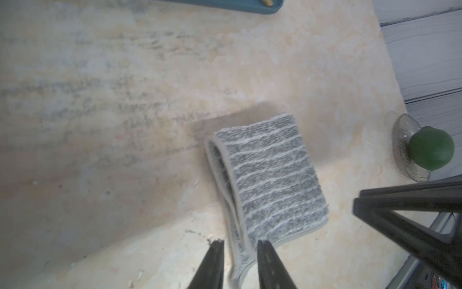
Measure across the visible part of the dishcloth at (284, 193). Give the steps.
Real span ≈ 11.1 cm
Edge pixels: (224, 209), (319, 185)
Apparent span = √((319 − 224)² + (209 − 185)²) = 98 px
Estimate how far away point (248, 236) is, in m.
0.150
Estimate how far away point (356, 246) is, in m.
0.258
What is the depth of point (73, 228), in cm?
12.3
